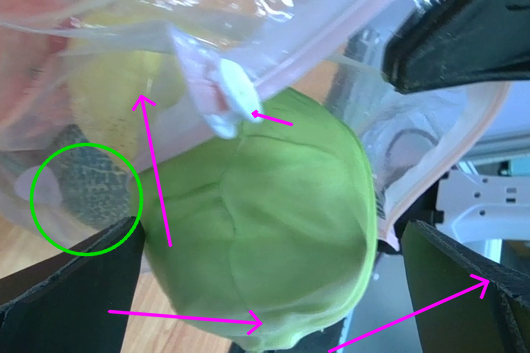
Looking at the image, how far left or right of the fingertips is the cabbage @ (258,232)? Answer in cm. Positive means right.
-0.4
